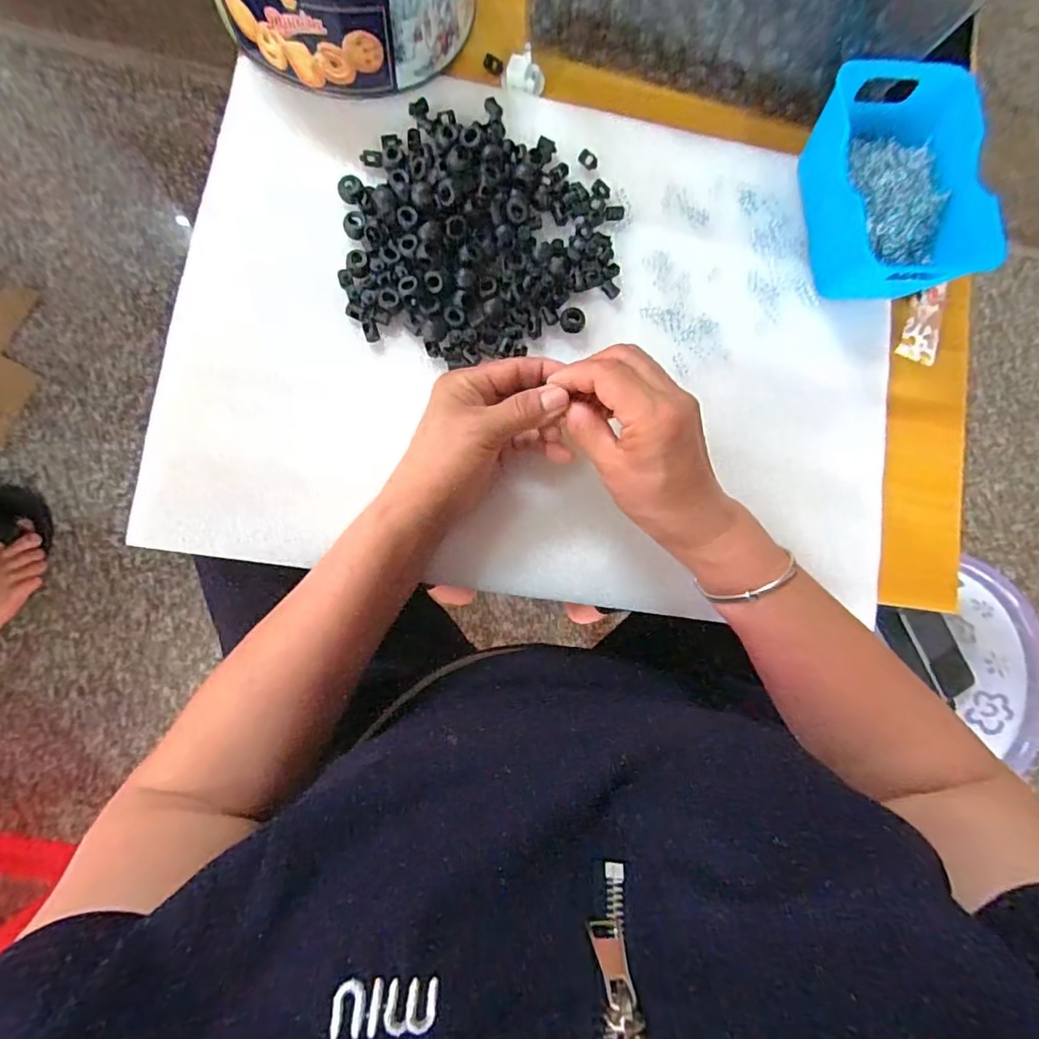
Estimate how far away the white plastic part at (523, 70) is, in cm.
40.6
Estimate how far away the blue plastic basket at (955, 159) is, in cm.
38.7
